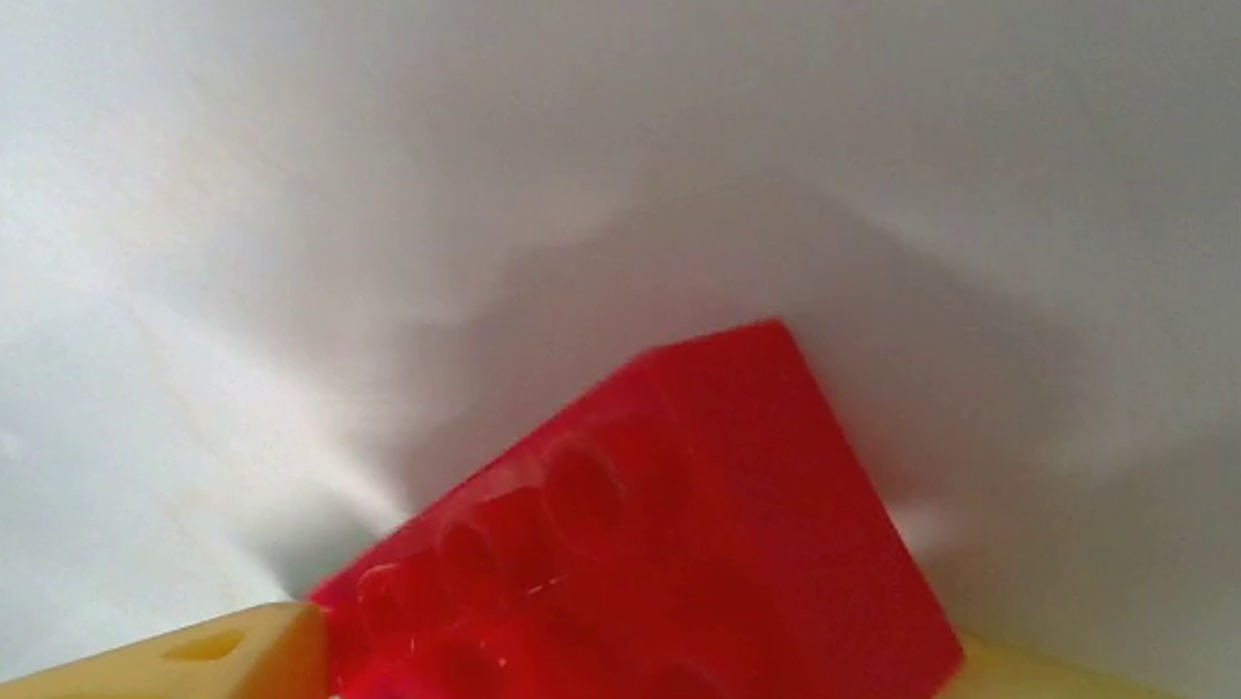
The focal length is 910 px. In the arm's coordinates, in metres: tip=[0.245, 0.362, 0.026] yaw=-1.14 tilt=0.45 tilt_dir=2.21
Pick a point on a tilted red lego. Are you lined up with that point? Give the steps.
Tilted red lego: at (646, 615)
Going straight down, the gripper lands at: (585, 649)
Error right in the image ≈ 0.010 m
Error up in the image ≈ 0.024 m
Image right, in the arm's axes = (cos(yaw), sin(yaw)) = (cos(-1.14), sin(-1.14)) = (0.418, -0.909)
Image up, in the arm's axes = (-sin(yaw), cos(yaw)) = (0.909, 0.418)
Move = error right × image right + error up × image up = 0.010 × (0.418, -0.909) + 0.024 × (0.909, 0.418) = (0.026, 0.001) m
New position = tip + move = (0.245, 0.362) + (0.026, 0.001) = (0.271, 0.363) m
Distance to move = √(0.026² + 0.001²) = 0.026 m
Lined up (within 0.02 m)? 0.026 ≥ 0.02, so no
